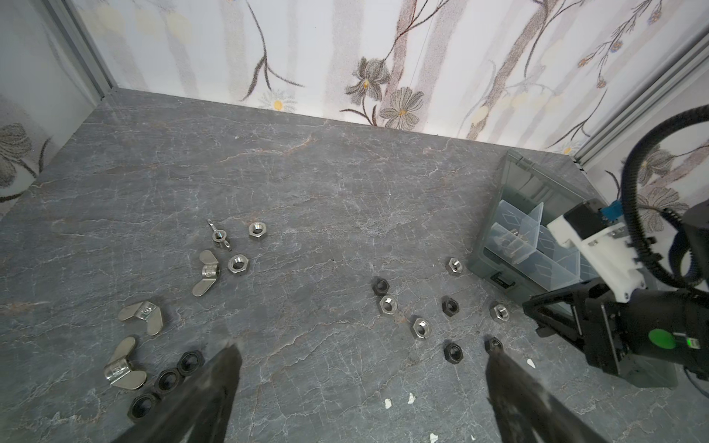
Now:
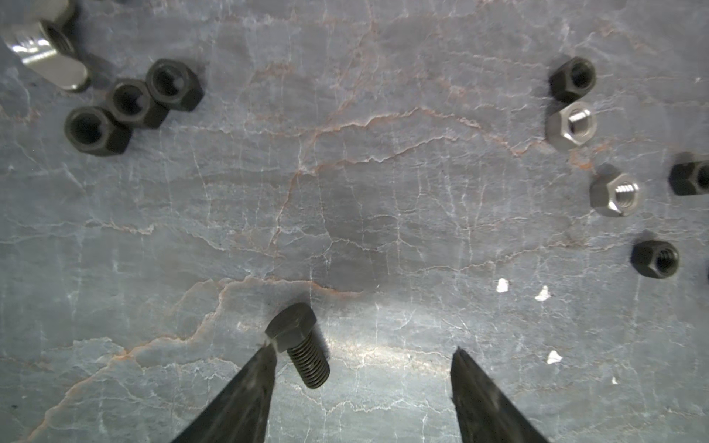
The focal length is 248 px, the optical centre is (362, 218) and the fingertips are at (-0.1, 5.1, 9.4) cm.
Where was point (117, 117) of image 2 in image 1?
[160, 393]
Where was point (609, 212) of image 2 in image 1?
[420, 339]
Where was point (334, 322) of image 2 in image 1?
out of view
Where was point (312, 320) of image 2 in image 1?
out of view
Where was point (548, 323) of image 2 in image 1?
[420, 416]
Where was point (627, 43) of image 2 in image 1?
[399, 262]
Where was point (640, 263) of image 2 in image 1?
[448, 358]
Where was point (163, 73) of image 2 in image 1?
[184, 359]
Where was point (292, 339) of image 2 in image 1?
out of view
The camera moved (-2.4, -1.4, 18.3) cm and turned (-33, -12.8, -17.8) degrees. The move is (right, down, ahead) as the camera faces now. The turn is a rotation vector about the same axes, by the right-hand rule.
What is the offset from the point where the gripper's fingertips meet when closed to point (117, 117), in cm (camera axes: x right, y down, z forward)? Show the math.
Match in image 1: (160, 393)
Lens distortion: small
With the camera's turn undone = (160, 393) rotated by (33, 12.8, 17.8) degrees = (244, 176)
Shift in x = 244 − 117 = 127 px
Pixels from centre = 244 − 362 = -118 px
Depth = (focal length × move right − pixels from centre × move ahead) / shift = (248 × (-2.4) − (-118) × 18.3) / 127 = (-595.2 − (-2159.4)) / 127 = 1564.2 / 127 = 12.3 cm
Right of the camera ≈ -12.2 cm
Down from the camera ≈ -4.7 cm
From the fingertips = (right, down, depth) − fingertips = (-12.2, -4.7, 12.3) − (-0.1, 5.1, 9.4) = (-12.1, -9.8, 2.9) cm
Between the fingers? no
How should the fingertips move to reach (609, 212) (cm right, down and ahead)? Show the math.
Match in image 1: (420, 339)
Lens distortion: small
With the camera's turn undone = (420, 339) rotated by (33, 12.8, 17.8) degrees = (455, 211)
Shift in x = 455 − 609 = -154 px
Pixels from centre = 455 − 362 = 93 px
Depth = (focal length × move right − pixels from centre × move ahead) / shift = (248 × (-2.4) − 93 × 18.3) / (-154) = (-595.2 − 1701.9) / (-154) = -2297.1 / (-154) = 14.9 cm
Right of the camera = (x − centre x) × depth / focal length = (609 − 362) × 14.9 / 248 = 14.8 cm
Down from the camera = (y − centre y) × depth / focal length = (212 − 218) × 14.9 / 248 = -0.4 cm
From the fingertips = (right, down, depth) − fingertips = (14.8, -0.4, 14.9) − (-0.1, 5.1, 9.4) = (14.9, -5.5, 5.5) cm
Between the fingers? no
